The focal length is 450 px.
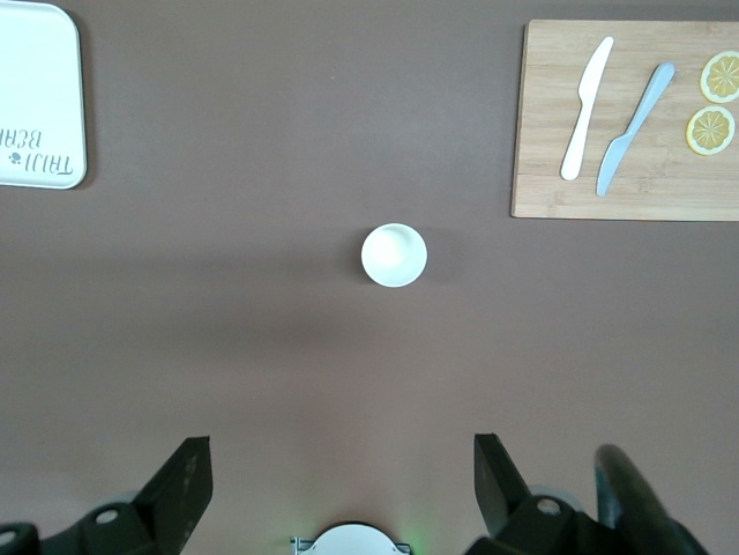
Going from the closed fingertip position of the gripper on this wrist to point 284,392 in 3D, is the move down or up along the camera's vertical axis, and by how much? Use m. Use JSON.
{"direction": "down", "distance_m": 0.104}

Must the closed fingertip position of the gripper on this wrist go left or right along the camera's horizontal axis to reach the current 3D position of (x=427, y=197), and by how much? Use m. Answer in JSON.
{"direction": "right", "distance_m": 0.084}

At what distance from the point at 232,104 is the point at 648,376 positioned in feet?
2.243

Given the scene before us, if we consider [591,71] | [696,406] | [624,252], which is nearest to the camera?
[591,71]

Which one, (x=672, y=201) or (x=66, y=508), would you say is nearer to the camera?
(x=672, y=201)

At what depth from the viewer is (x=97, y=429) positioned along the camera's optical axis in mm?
659

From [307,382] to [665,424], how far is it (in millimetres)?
529

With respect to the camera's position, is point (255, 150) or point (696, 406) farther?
point (696, 406)

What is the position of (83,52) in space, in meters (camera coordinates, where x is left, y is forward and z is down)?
(0.364, 0.559, -0.286)

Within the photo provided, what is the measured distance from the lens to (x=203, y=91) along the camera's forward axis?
567mm

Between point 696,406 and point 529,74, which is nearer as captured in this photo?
point 529,74

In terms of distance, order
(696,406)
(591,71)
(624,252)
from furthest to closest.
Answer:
(696,406) → (624,252) → (591,71)

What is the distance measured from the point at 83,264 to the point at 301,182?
325mm

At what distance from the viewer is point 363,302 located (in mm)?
620

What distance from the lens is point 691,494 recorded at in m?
0.672

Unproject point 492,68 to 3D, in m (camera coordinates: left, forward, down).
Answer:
(-0.151, 0.559, -0.265)

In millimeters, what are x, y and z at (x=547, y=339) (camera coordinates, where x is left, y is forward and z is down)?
(-247, 627, 84)

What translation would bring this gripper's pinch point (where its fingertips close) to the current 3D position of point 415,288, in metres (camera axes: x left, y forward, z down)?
(-0.070, 0.451, -0.047)

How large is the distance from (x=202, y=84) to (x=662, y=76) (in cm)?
57.4

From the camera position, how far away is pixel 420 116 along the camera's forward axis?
0.571 metres

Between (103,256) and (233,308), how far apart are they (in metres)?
0.191

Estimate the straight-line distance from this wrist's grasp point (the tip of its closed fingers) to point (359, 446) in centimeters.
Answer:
53.2

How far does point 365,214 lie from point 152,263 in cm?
29.9

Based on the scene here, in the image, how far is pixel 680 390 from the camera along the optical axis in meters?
0.640

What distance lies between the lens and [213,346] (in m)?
0.633

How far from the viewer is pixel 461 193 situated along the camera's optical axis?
1.936ft

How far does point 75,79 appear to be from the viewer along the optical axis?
561 millimetres
